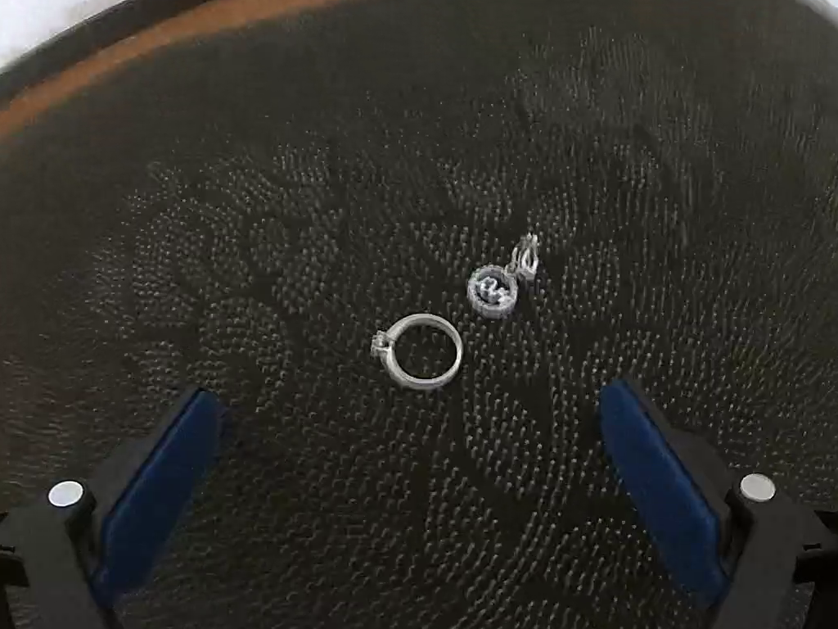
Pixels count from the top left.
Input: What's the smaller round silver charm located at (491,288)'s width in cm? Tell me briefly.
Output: The smaller round silver charm located at (491,288) is roughly 1.4 centimetres across.
